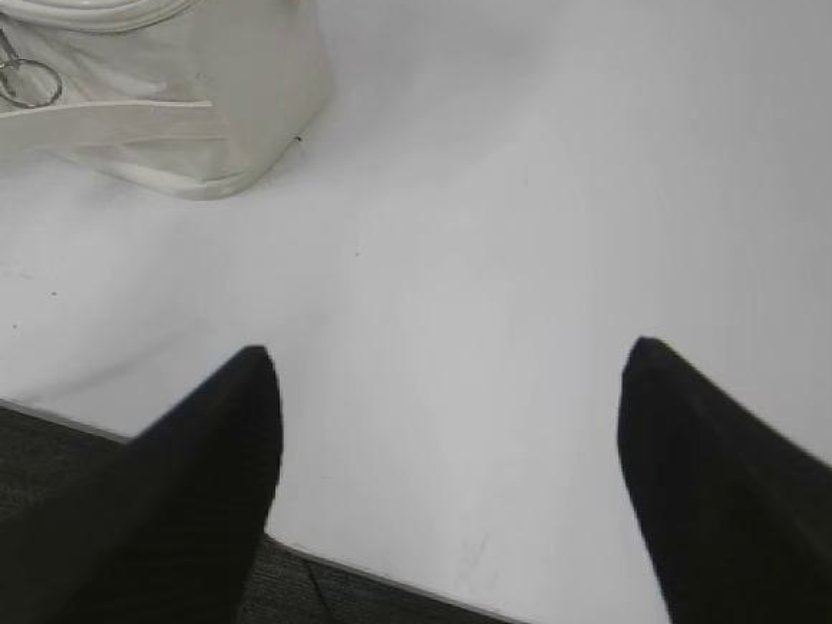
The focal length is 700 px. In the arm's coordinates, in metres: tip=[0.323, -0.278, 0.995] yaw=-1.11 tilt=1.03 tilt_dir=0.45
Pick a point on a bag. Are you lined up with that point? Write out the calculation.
Bag: at (164, 60)
Spot straight below the gripper: (443, 590)
Gap right in the picture ≈ -0.116 m
Gap up in the picture ≈ 0.188 m
Picture right, in the arm's axes = (cos(yaw), sin(yaw)) = (cos(-1.11), sin(-1.11)) = (0.445, -0.896)
Picture up, in the arm's axes = (-sin(yaw), cos(yaw)) = (0.896, 0.445)
Move = gap right × picture right + gap up × picture up = -0.116 × (0.445, -0.896) + 0.188 × (0.896, 0.445) = (0.117, 0.188) m
Goal = tip + move = (0.323, -0.278) + (0.117, 0.188) = (0.440, -0.090) m
Length of the move = √(0.117² + 0.188²) = 0.221 m
Lined up (within 0.02 m)? 0.221 ≥ 0.02, so no
